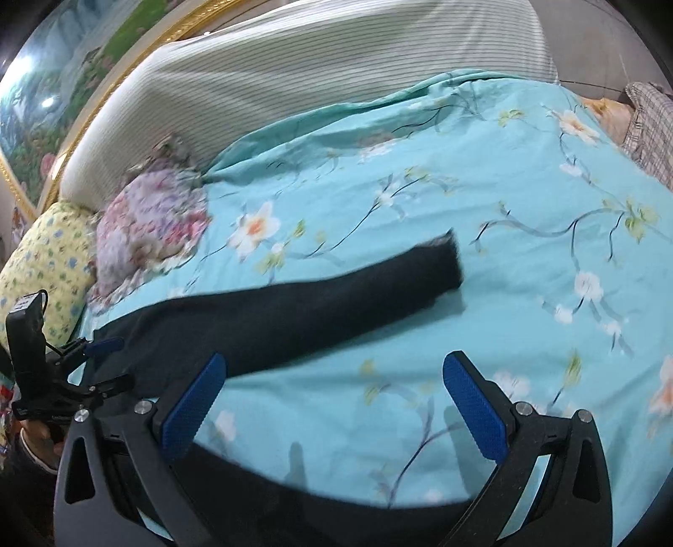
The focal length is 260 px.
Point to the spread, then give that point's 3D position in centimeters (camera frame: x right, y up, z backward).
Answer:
(501, 280), at (13.0, -0.2, -17.4)

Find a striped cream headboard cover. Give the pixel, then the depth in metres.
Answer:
(337, 75), 0.374 metres

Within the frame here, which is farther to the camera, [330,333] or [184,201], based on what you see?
[184,201]

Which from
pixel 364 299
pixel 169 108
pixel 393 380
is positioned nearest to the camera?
pixel 393 380

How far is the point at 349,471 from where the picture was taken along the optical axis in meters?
0.135

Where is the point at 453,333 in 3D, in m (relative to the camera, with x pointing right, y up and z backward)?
(0.083, -0.039, -0.167)

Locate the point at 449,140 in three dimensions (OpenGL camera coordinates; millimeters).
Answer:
(165, 199, -311)

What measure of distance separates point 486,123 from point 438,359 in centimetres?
37.1

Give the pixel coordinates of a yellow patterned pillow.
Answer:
(46,260)

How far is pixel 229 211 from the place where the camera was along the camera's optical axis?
1.415ft

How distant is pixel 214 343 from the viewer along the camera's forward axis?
0.799 ft

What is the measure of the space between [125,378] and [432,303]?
0.935ft

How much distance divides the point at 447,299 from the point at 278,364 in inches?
5.83

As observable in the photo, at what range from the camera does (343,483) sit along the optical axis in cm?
13.0

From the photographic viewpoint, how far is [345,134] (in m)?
0.385

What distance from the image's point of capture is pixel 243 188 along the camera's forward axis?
1.456 feet

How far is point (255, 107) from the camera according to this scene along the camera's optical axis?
402 mm

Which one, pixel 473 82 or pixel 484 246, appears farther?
pixel 473 82

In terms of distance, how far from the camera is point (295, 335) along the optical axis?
206 mm

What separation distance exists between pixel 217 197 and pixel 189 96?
0.230m
